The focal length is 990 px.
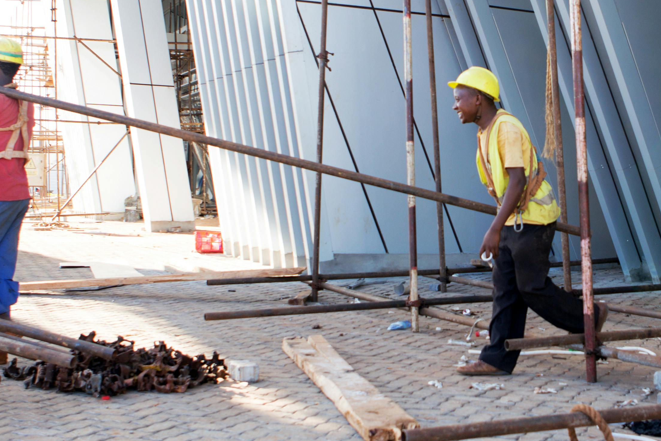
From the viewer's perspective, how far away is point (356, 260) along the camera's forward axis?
1118 cm

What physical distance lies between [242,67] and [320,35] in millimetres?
2369

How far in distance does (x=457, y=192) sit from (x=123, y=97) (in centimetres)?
1383

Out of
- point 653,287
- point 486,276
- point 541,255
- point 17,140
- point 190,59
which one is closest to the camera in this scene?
point 541,255

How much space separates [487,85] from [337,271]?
5772 mm

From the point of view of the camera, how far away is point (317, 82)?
35.8 ft

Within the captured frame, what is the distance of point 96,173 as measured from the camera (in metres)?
25.3

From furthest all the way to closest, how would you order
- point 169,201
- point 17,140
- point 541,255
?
point 169,201
point 17,140
point 541,255

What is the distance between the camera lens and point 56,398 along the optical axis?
568 cm

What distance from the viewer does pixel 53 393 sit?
5806 millimetres

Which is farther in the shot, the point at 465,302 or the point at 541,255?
the point at 465,302

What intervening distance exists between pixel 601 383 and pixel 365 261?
231 inches

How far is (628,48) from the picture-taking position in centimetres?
866

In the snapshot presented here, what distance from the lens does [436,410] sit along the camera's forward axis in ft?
16.5

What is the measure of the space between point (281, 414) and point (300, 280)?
495 cm

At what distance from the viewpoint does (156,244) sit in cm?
1898

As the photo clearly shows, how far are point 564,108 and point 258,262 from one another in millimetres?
5331

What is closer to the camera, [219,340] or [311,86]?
[219,340]

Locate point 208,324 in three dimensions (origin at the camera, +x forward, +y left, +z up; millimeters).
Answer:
(8530, 966, -829)

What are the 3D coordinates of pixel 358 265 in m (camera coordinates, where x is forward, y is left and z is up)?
(11.16, -0.33, -0.49)

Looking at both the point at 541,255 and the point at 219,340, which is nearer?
the point at 541,255

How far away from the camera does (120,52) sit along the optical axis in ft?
71.3

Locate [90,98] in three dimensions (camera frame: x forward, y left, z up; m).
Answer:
(24.24, 5.53, 2.91)
